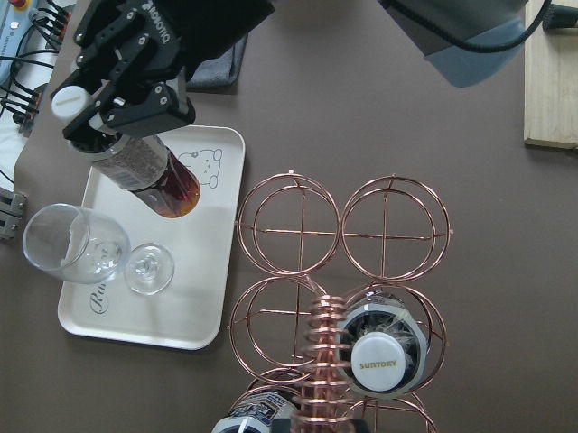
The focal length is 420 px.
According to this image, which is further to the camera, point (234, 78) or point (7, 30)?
point (7, 30)

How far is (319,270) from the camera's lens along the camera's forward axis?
540mm

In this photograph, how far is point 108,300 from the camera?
0.557 m

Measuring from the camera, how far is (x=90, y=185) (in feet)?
1.970

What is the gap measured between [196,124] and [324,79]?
0.647ft

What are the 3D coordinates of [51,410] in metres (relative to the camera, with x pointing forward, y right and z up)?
(0.531, -0.302, -0.244)

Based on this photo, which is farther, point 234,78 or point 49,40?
point 49,40

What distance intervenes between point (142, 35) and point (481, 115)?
45.8 cm

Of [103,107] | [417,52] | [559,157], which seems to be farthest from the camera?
[417,52]

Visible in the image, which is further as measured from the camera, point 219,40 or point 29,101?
point 29,101

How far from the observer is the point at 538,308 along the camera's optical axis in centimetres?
49.9

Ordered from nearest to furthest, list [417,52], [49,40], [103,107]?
[103,107] < [417,52] < [49,40]

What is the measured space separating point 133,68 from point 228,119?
331mm

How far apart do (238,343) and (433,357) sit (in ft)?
0.773

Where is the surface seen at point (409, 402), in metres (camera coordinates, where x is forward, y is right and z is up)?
(0.485, 0.139, -0.213)

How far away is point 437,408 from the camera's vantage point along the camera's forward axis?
48.4cm

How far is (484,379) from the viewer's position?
0.486 metres

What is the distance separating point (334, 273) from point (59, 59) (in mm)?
553

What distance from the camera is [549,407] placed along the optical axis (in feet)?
1.545

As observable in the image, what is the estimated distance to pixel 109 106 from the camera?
0.957 ft

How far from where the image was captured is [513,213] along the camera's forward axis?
53.0cm

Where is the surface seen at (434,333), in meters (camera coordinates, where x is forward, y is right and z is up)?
(0.495, 0.171, -0.135)

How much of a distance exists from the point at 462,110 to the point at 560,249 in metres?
0.217
